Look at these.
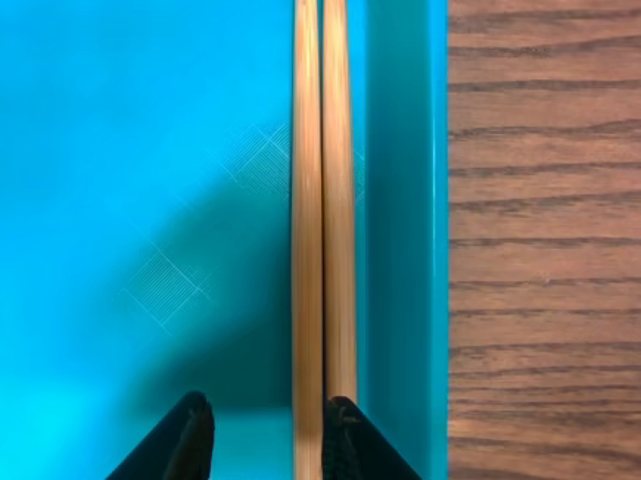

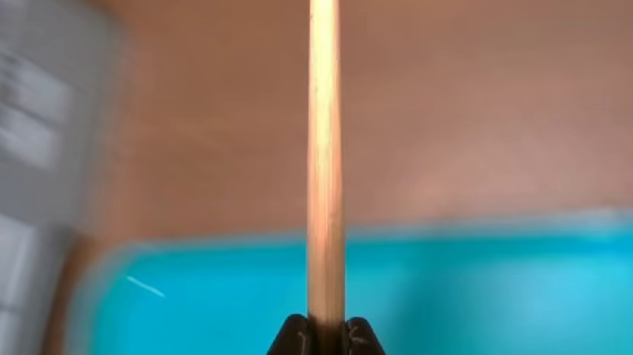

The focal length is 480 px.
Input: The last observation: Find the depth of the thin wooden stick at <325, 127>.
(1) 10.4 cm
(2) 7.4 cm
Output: 1
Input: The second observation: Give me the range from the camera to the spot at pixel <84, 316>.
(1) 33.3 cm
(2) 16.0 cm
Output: 1
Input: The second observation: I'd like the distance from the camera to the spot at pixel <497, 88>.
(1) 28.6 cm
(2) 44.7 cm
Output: 1
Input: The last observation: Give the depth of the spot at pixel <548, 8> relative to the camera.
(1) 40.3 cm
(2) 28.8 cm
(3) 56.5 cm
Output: 2
